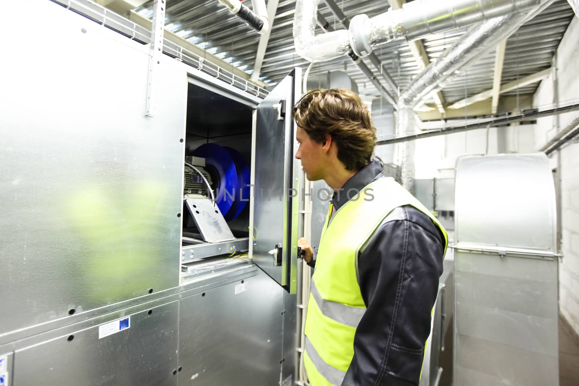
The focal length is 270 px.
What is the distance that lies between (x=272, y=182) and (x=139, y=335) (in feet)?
2.21

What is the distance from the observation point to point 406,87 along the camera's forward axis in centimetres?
289

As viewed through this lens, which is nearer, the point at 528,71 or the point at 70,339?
the point at 70,339

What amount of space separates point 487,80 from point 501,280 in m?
2.82

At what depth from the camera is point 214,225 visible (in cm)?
135

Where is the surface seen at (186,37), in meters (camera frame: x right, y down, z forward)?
(-0.83, -1.25, 2.18)

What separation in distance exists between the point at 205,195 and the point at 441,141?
4.85m

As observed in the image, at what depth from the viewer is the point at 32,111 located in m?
0.61

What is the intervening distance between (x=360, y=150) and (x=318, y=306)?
0.43 m

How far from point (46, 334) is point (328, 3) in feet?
6.51

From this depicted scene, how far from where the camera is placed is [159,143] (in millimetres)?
875

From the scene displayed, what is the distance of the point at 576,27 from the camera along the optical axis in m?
2.22

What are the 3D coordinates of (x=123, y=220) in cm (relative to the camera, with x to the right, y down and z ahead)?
(-48, 8, 77)

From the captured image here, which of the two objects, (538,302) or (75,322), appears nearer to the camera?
(75,322)

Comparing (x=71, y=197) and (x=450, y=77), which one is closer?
(x=71, y=197)

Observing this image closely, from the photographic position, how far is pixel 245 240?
1407 mm

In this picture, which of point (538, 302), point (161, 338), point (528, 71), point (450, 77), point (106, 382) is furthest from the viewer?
point (528, 71)

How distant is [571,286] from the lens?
2.62 meters

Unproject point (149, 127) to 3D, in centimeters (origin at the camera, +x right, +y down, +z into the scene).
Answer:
(-44, -21, 85)

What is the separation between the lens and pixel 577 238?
2.48m

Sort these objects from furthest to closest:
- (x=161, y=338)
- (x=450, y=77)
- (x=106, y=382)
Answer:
(x=450, y=77) > (x=161, y=338) > (x=106, y=382)

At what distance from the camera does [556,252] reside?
157 centimetres

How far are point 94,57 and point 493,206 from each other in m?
2.14
